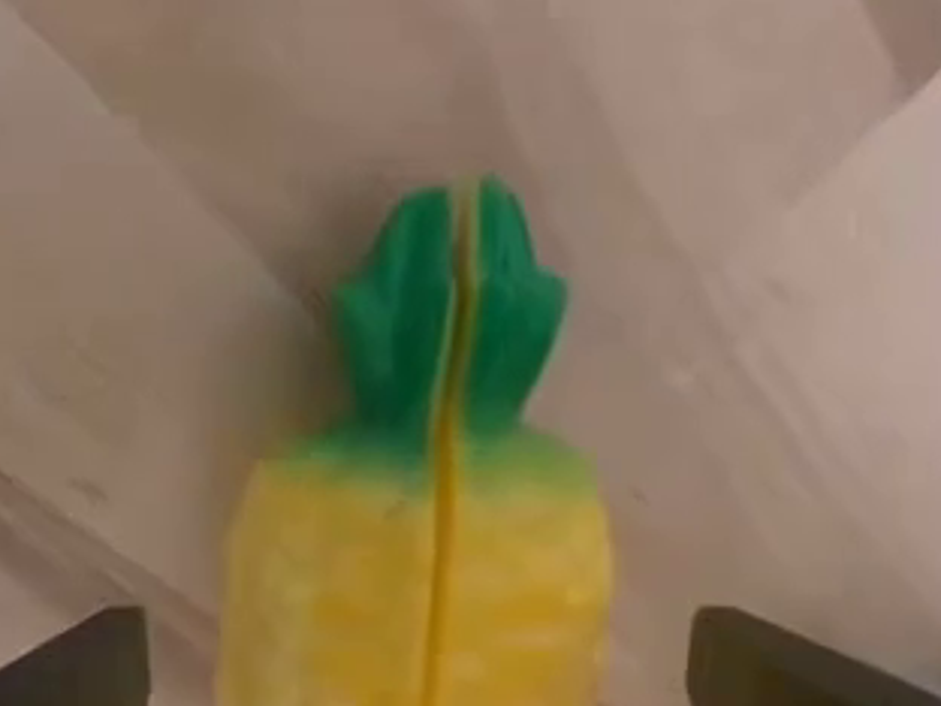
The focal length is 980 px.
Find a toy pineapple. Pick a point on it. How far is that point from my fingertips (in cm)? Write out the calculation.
Where the fingertips would meet: pixel (437, 636), depth ~ 10.9 cm
Toy pineapple: pixel (420, 544), depth ~ 10.6 cm
Forward = object depth - fingertip depth = 10.6 - 10.9 = -0.3 cm
Right of the fingertips ~ -0.2 cm
Down from the fingertips ~ -1.0 cm
Straight-line distance = sqrt(forward**2 + right**2 + down**2) = sqrt((-0.3)**2 + (-0.2)**2 + (-1.0)**2) = 1.1 cm
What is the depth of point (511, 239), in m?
0.112
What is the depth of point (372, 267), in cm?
11.7
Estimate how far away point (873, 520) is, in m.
0.169
